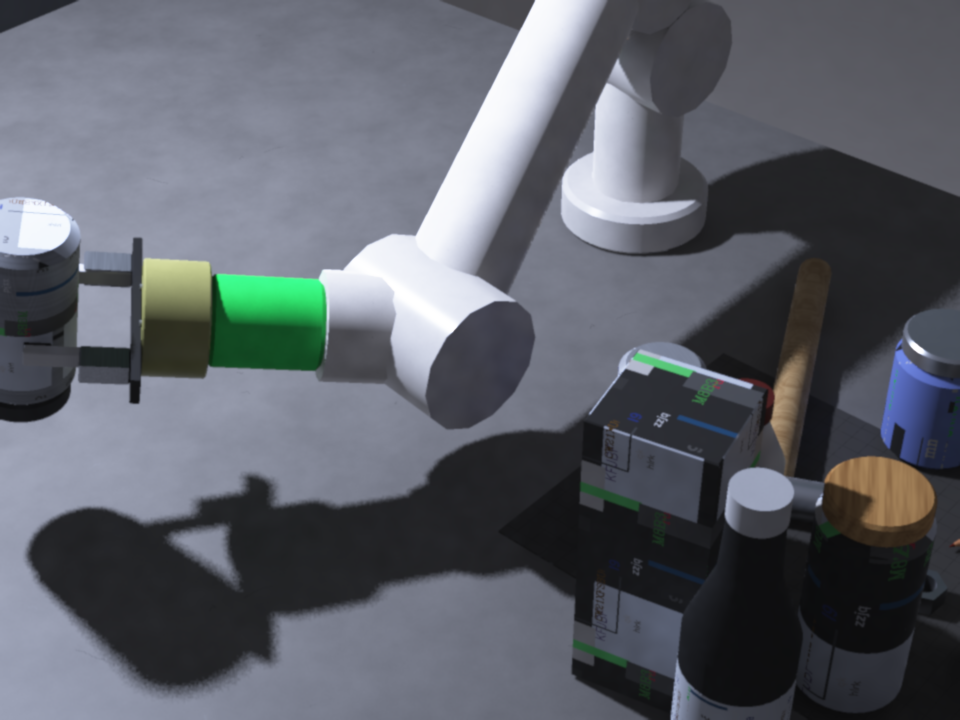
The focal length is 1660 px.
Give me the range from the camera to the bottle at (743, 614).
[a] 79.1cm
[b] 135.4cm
a

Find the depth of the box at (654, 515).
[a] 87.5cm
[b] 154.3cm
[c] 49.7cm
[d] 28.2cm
a

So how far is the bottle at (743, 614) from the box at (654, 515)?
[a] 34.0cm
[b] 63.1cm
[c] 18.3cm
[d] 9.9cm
d

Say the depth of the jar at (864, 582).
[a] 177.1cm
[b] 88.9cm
b

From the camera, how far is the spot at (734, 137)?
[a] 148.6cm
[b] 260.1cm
a

